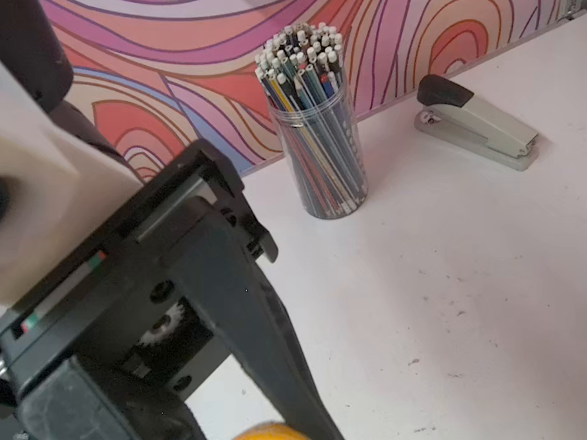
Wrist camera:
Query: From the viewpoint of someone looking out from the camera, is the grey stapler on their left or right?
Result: right
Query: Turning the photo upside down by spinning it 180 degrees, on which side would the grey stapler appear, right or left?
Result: left
